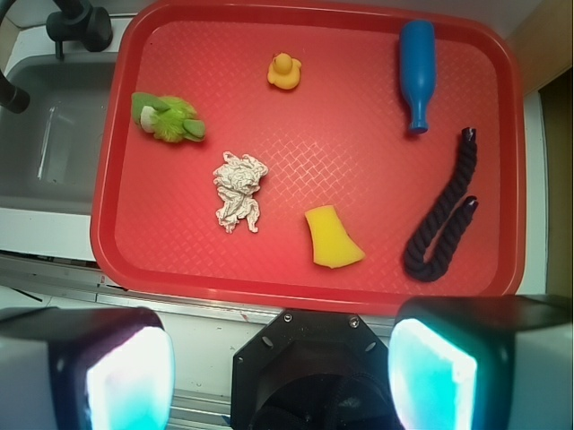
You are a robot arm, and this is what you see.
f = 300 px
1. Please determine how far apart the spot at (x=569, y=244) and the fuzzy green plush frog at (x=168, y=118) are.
approx. 40.1 cm
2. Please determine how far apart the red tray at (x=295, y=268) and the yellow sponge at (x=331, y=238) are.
approx. 5.0 cm
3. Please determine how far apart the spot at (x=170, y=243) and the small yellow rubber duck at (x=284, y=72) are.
approx. 19.7 cm
